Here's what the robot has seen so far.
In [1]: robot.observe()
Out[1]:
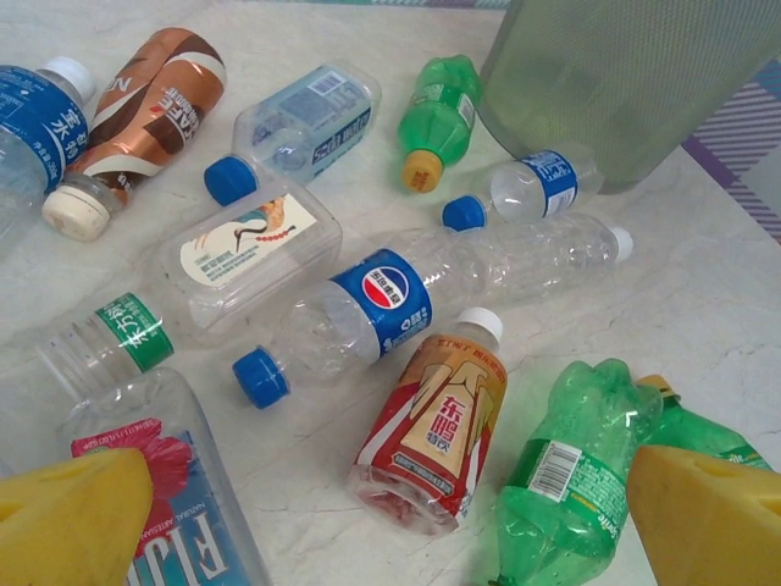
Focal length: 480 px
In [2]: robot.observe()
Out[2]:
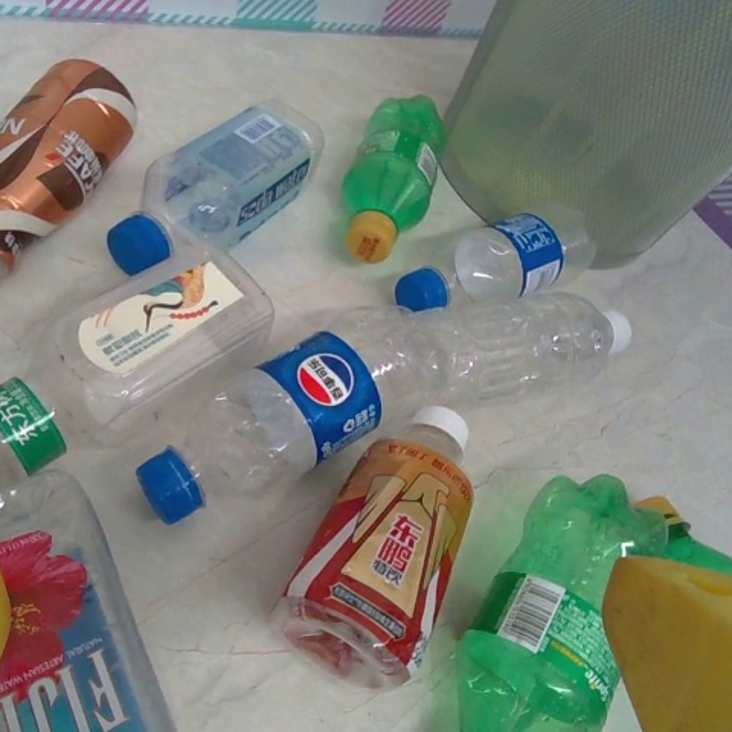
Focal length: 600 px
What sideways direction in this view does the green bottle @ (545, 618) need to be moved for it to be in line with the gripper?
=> left
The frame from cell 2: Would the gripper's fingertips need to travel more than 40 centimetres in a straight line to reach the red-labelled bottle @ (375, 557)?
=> No
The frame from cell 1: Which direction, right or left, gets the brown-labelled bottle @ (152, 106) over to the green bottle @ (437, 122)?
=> right
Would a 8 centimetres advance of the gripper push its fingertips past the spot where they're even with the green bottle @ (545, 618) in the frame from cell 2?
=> No
